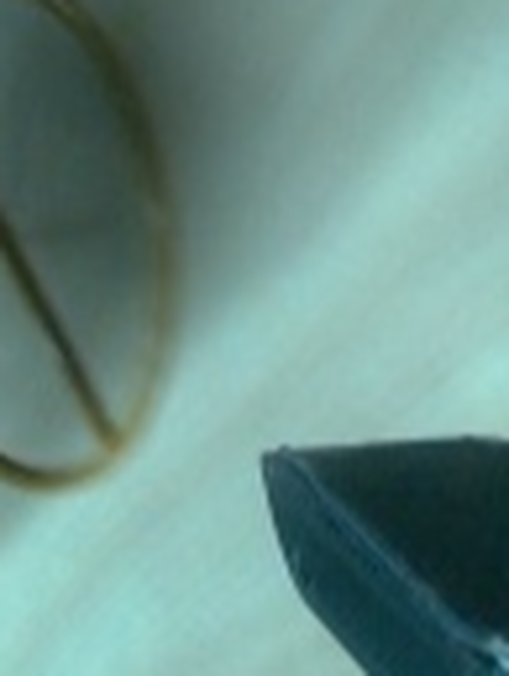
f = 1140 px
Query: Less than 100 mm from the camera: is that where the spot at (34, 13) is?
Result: No.
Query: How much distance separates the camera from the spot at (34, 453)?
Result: 361 mm.
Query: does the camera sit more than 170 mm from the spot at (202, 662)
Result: Yes.
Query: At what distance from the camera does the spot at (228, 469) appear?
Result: 297 mm.
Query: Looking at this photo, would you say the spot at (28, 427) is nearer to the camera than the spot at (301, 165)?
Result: No.
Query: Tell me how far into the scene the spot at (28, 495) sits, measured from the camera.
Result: 369 mm.
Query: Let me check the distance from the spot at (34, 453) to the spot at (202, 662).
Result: 83 mm.
